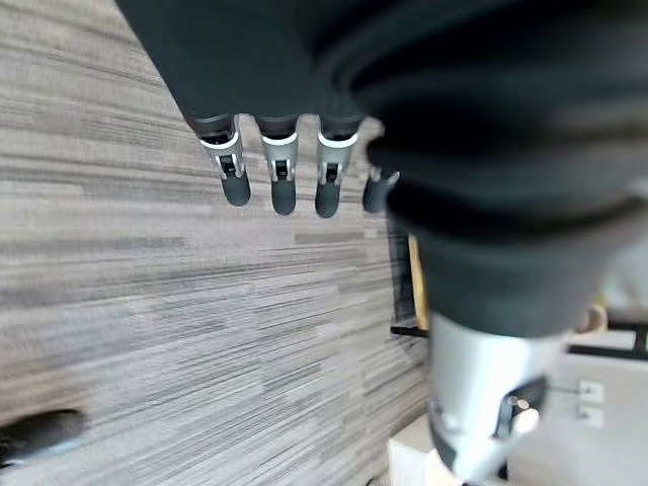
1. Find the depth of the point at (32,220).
The depth is 46.3 centimeters.
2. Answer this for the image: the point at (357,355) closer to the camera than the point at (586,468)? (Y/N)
Y.
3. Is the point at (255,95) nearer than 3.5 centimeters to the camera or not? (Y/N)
N.
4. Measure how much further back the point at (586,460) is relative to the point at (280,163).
by 122.2 centimeters
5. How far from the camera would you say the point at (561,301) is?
6.1 centimeters, roughly.
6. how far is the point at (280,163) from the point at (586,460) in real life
Somewhere around 190.3 centimeters.
